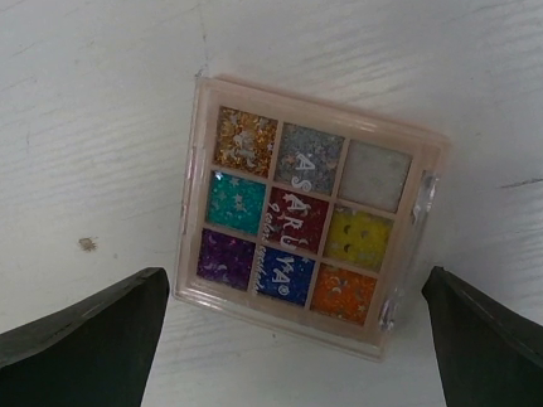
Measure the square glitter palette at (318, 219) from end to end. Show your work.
Actual size ~ 7.2 cm
Edges: (187, 181), (414, 248)
Size in the image = sqrt((414 - 187)**2 + (248 - 181)**2) = 237 px
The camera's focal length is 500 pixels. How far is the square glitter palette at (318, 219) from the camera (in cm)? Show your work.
Depth = focal length * actual size / size in the image = 500 * 7.2 / 237 = 15.2 cm
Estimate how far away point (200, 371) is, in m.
0.18
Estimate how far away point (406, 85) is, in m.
0.13
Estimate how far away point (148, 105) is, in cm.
14.9
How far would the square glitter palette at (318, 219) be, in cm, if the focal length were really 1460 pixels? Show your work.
Depth = focal length * actual size / size in the image = 1460 * 7.2 / 237 = 44.4 cm
